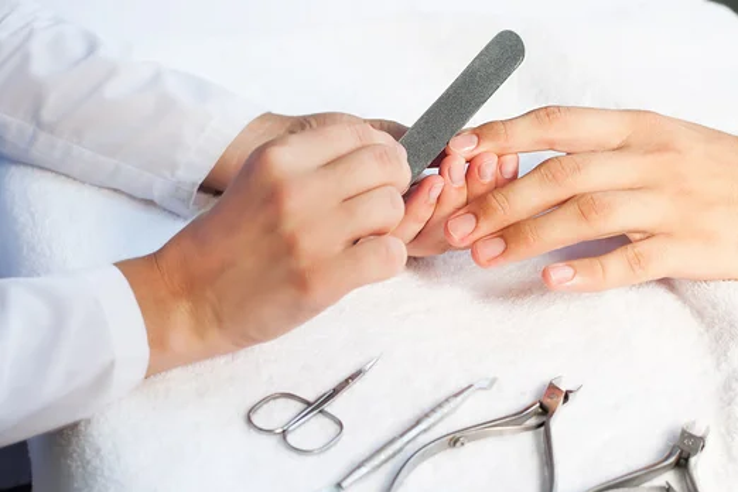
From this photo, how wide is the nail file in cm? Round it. approximately 2 cm
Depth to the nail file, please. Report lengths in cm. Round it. approximately 73 cm
